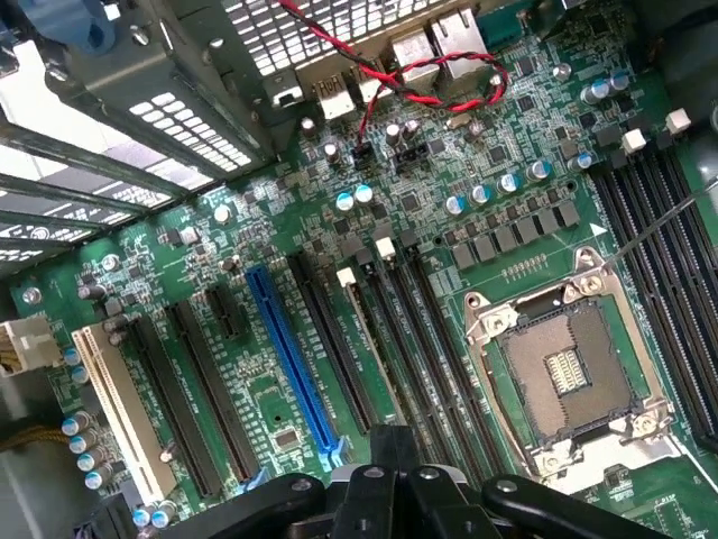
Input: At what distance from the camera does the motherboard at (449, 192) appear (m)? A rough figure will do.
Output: 0.21
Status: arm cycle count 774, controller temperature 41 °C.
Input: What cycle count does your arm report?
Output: 774 cycles
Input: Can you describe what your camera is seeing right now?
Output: I see the inside of a computer case with a green motherboard, expansion and memory slots, a processor socket and a twisted red and black wire, with a black gripper at the bottom edge.
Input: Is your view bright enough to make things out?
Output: Yes, it's well lit.
